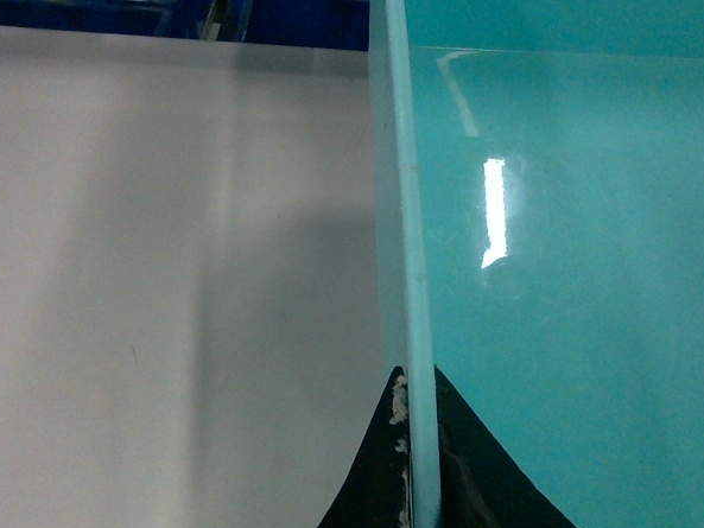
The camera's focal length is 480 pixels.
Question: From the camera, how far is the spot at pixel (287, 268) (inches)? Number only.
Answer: 11.3

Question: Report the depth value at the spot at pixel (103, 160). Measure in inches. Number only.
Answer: 12.6

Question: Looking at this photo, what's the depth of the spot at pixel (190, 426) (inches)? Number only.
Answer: 9.3

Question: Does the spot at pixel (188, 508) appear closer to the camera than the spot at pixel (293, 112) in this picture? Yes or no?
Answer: yes

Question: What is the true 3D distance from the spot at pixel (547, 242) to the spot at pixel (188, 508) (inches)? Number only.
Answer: 7.9

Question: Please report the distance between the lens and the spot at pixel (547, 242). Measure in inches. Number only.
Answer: 7.5

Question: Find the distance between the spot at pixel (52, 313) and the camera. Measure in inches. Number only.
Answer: 10.3

